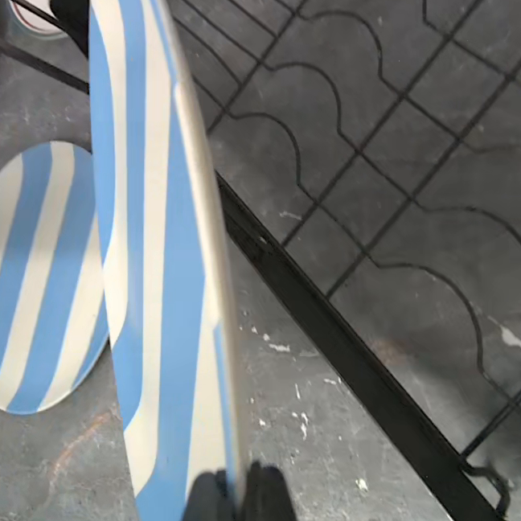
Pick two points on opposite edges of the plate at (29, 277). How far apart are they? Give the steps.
Actual size ≈ 20.5 cm
Opposite edges: (19, 156), (36, 412)
Size in the image = √((36 - 19)² + (412 - 156)²) = 257 px
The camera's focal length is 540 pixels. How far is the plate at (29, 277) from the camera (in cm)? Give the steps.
Distance = focal length · actual size / size in the image = 540 · 20.5 / 257 = 43.1 cm
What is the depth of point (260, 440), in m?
0.312
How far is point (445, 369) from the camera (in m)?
0.268
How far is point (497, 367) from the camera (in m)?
0.252
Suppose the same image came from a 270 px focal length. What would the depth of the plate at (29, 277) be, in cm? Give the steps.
Distance = focal length · actual size / size in the image = 270 · 20.5 / 257 = 21.5 cm
